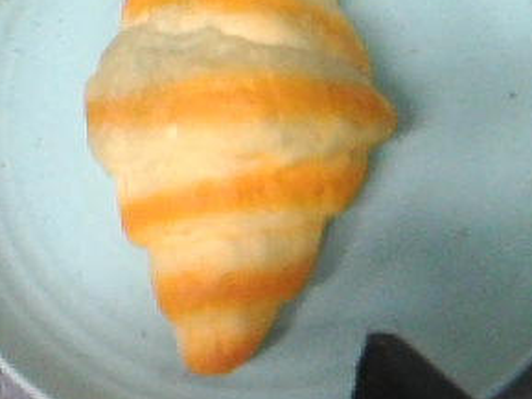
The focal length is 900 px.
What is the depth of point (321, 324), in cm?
25.5
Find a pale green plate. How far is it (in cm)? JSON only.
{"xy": [466, 250], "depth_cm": 25.5}
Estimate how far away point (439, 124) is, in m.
0.265
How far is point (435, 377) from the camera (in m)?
0.099
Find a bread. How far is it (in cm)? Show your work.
Position in the image: (232, 103)
Endpoints: (96, 157), (361, 41)
Apparent size = sqrt((361 - 96)^2 + (157 - 41)^2) = 289 px
Actual size ≈ 7.7 cm
Distance from the camera = focal length * actual size / apparent size = 900 * 7.7 / 289 = 24.0 cm
